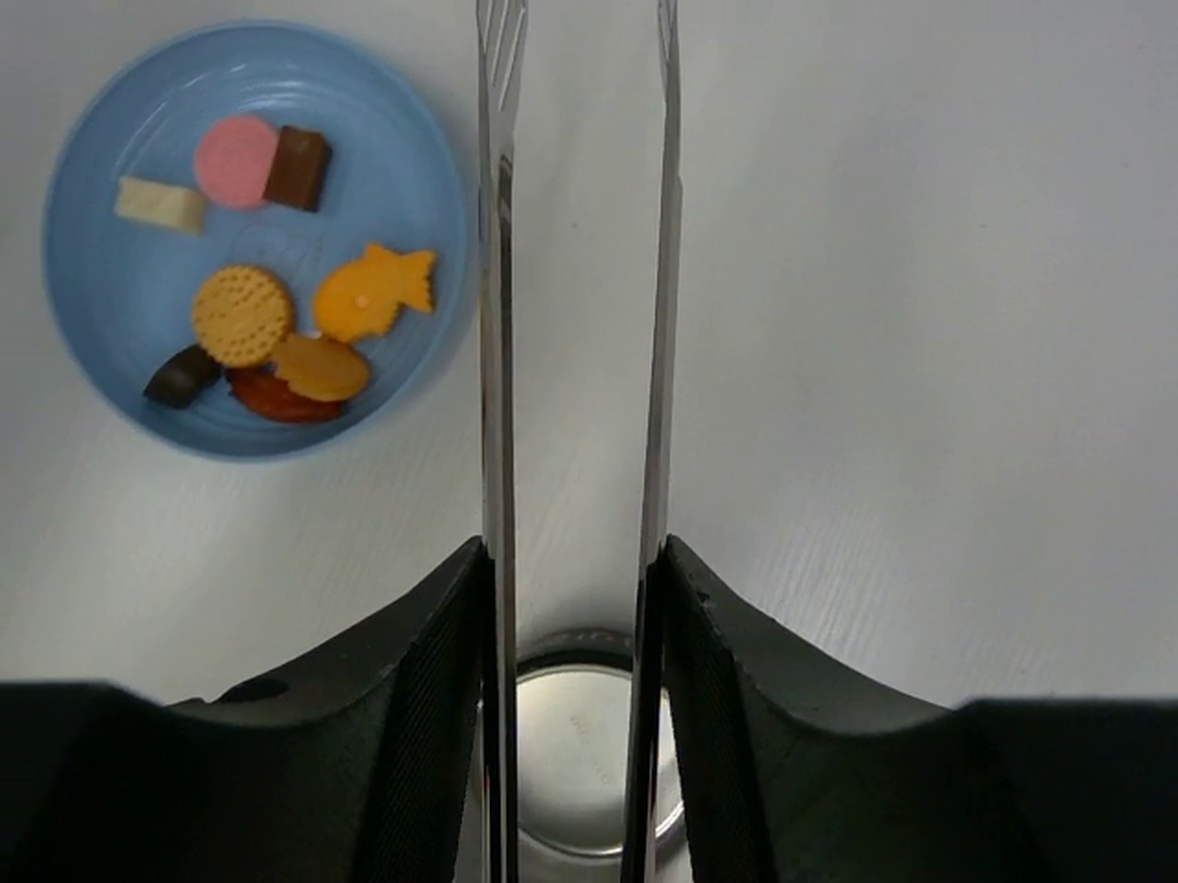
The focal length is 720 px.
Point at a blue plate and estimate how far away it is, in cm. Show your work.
Location: (124, 280)
Edge pixels: (45, 241), (466, 241)
Size in pixels = 466 − 45 = 421 px
Physical size ≈ 19.7 cm
Depth = focal length × physical size / size in pixels = 720 × 19.7 / 421 = 33.7 cm
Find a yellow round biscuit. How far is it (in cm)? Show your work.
Location: (243, 311)
Edge pixels: (206, 351), (277, 279)
Size in pixels = √((277 − 206)² + (351 − 279)²) = 101 px
Physical size ≈ 4.8 cm
Depth = focal length × physical size / size in pixels = 720 × 4.8 / 101 = 34.2 cm
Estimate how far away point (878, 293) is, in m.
0.328
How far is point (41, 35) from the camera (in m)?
0.355
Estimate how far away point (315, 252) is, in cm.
34.2
